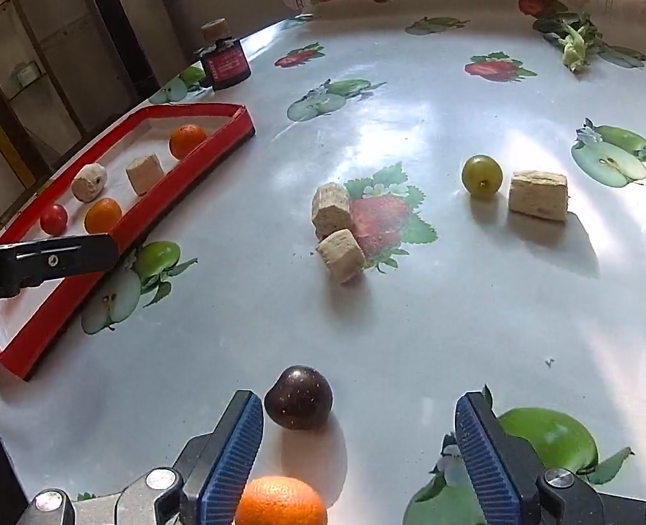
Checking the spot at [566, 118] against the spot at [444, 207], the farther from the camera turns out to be the spot at [566, 118].
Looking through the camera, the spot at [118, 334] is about 242 mm away.
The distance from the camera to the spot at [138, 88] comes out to 1821 mm.
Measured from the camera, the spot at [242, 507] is 125 mm away.
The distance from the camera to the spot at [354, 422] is 166 mm.
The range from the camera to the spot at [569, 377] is 150 mm.
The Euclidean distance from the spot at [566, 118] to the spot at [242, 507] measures 346 mm.
